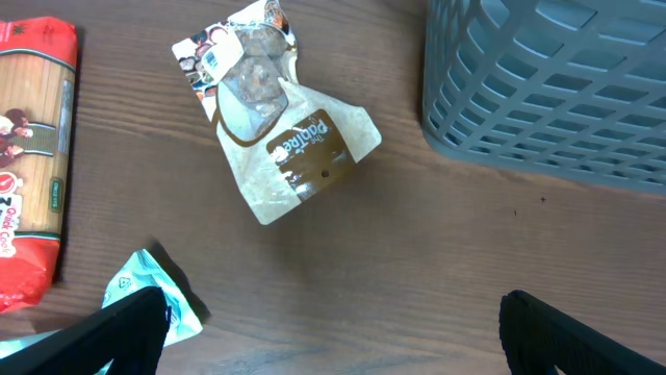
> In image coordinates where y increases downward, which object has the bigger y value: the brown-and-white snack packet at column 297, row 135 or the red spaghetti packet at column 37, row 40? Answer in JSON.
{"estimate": "the brown-and-white snack packet"}
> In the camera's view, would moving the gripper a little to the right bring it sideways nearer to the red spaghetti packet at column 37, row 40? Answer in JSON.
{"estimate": "no"}
